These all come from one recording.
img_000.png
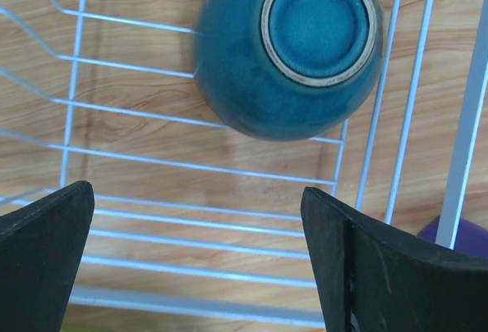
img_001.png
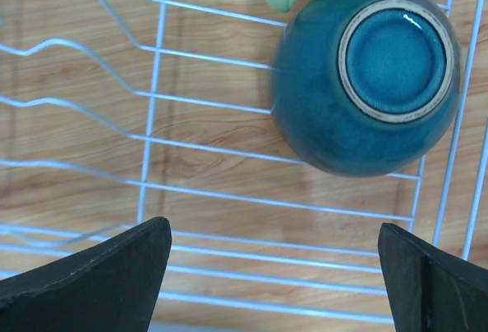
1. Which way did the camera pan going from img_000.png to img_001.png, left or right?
left
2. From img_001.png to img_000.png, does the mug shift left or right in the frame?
left
